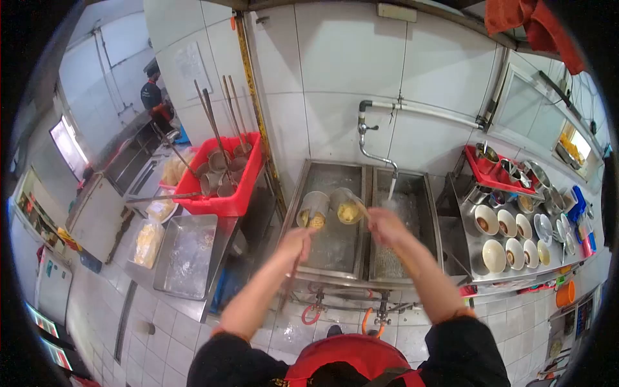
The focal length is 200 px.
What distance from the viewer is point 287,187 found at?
121.5cm

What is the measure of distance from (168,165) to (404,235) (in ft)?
3.68

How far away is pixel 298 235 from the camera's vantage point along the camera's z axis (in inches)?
18.14

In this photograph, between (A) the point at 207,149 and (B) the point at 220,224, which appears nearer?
(B) the point at 220,224

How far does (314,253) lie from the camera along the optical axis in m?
0.78

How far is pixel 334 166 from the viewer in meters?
1.00

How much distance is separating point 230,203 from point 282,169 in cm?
48.0

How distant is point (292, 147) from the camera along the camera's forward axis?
1.01m

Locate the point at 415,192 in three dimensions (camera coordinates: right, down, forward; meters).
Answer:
(0.516, -0.046, 0.922)

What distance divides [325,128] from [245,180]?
0.43 meters

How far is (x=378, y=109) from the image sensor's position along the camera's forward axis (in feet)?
2.37

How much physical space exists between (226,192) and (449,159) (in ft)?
3.52

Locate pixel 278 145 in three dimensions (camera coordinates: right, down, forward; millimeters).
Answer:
(-189, -295, 1005)

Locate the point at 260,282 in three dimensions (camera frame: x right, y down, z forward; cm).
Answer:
(-11.1, 16.8, 37.6)

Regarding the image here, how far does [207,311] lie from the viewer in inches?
22.62

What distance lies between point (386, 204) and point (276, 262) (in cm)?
66.1

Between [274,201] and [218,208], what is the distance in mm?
506

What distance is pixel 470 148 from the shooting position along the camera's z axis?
0.70m

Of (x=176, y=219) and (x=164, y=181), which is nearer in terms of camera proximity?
(x=176, y=219)

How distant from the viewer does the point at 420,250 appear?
1.181ft
